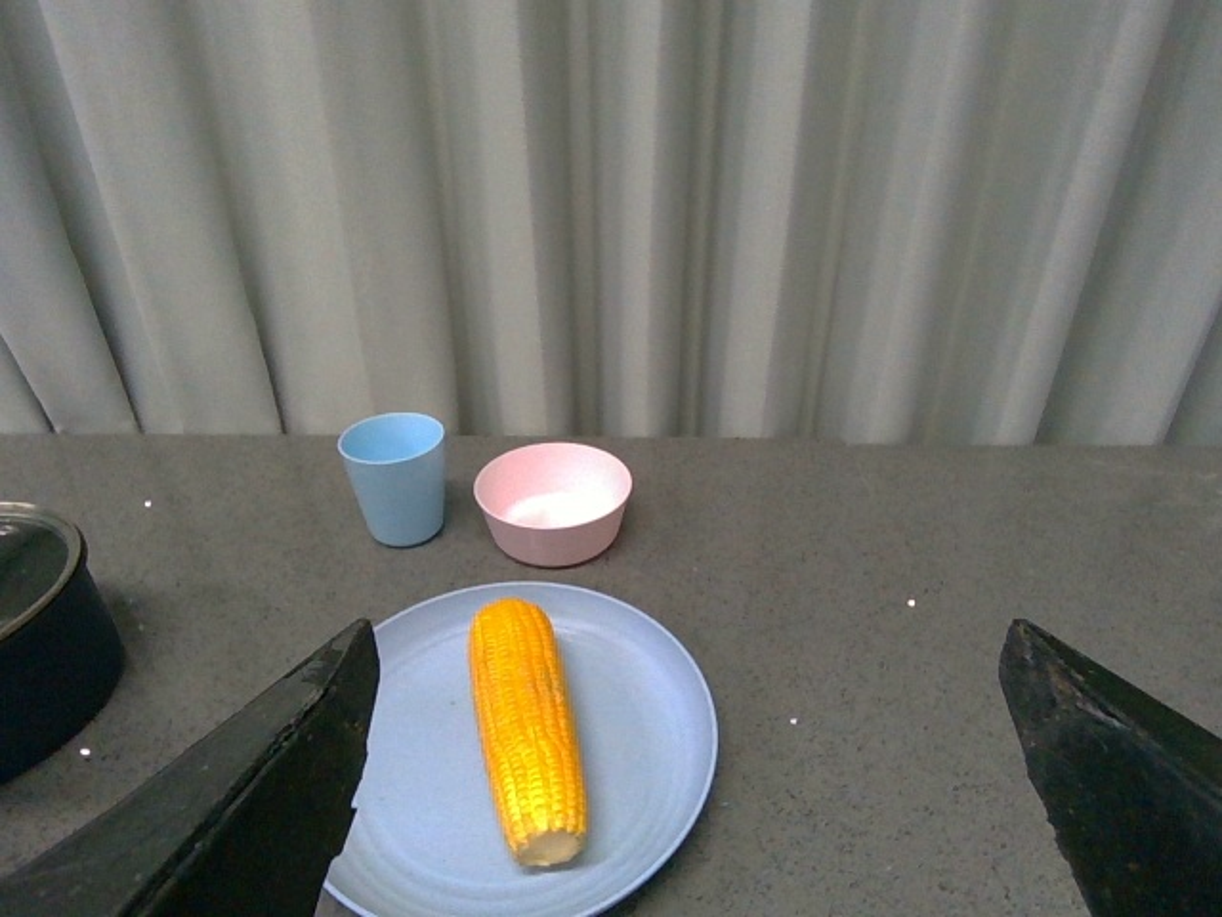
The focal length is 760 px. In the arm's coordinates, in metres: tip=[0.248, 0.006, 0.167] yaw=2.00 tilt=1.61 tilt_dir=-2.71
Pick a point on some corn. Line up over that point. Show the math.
Corn: pixel (524, 726)
Going straight down, the gripper lands: below the picture
Error right in the picture ≈ -0.057 m
Error up in the picture ≈ 0.195 m
Picture right, in the arm's axes = (cos(yaw), sin(yaw)) = (cos(2.00), sin(2.00)) = (-0.416, 0.909)
Picture up, in the arm's axes = (-sin(yaw), cos(yaw)) = (-0.909, -0.416)
Move = error right * picture right + error up * picture up = -0.057 * (-0.416, 0.909) + 0.195 * (-0.909, -0.416) = (-0.154, -0.133) m
Target = tip + move = (0.248, 0.006) + (-0.154, -0.133) = (0.094, -0.127) m
Length of the move = sqrt((-0.154)^2 + (-0.133)^2) = 0.203 m
Lined up before moving (within 0.02 m)? 0.203 >= 0.02, so no
